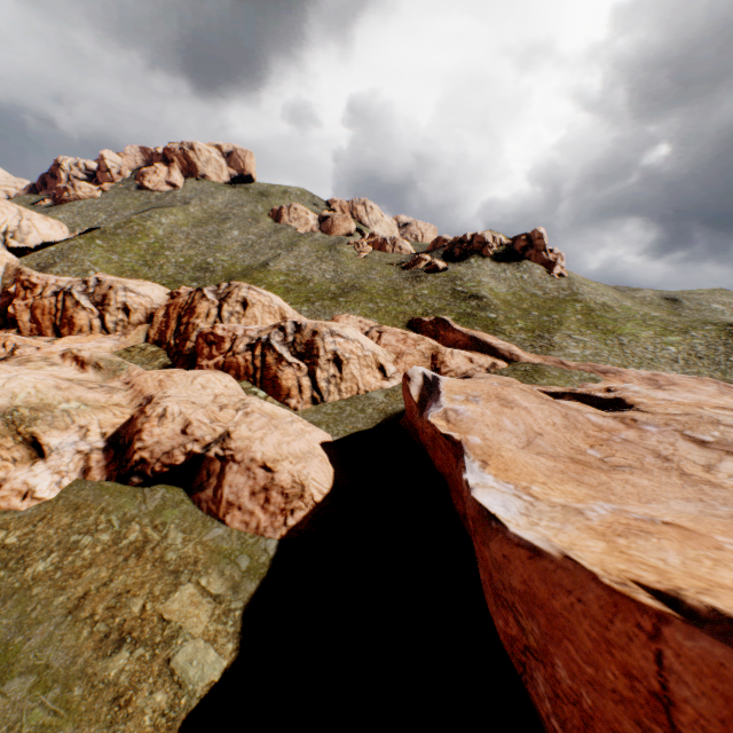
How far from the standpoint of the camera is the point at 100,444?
2317 centimetres

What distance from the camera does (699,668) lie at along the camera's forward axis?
236 inches

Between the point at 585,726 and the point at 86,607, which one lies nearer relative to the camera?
the point at 585,726

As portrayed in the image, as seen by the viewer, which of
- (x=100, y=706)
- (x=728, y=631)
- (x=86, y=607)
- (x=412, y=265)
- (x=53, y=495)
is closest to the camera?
(x=728, y=631)

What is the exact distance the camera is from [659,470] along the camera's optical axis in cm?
1484

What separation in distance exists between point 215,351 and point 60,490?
55.1 feet

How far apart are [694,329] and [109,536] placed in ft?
209

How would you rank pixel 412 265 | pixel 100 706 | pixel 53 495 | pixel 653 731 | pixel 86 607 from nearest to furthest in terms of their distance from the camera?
pixel 653 731 → pixel 100 706 → pixel 86 607 → pixel 53 495 → pixel 412 265

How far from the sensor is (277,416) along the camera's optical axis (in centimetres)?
2577

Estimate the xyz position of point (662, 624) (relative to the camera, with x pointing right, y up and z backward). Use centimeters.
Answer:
(525, -458, -650)

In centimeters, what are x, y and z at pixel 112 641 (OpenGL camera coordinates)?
(-977, -1060, -1411)

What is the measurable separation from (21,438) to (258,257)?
62.9 meters

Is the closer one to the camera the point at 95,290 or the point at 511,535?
the point at 511,535

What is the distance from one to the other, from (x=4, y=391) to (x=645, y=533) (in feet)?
106

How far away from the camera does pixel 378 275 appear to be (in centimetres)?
7394

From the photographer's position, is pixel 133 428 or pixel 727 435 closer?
pixel 727 435

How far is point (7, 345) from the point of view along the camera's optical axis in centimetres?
3931

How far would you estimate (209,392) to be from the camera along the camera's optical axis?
2841 centimetres

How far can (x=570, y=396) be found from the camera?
25.7 meters

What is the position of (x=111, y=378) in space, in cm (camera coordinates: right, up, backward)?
(-2347, -111, -3375)

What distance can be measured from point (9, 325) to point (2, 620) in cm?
4419

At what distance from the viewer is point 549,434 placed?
58.2 feet

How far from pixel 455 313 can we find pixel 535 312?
1159 cm
